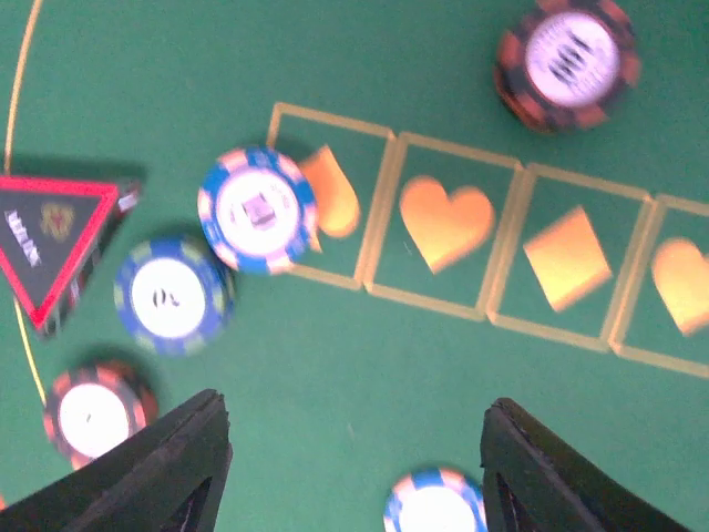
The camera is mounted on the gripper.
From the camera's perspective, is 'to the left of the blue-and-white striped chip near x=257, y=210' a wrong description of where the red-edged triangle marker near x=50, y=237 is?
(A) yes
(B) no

(B) no

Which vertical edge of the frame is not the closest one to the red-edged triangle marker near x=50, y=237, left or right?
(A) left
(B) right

(B) right

